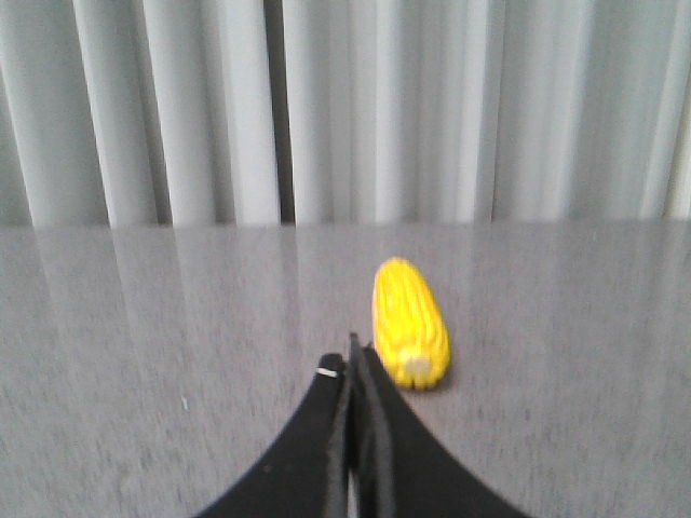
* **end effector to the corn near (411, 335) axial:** 8.3 in
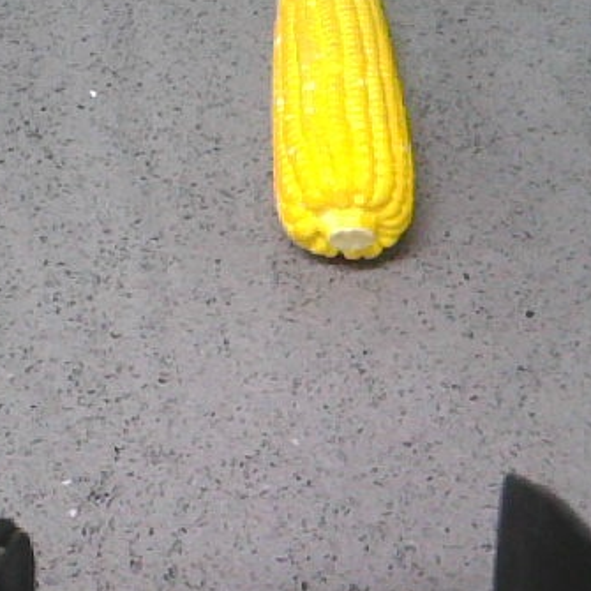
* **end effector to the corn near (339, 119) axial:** 8.7 in
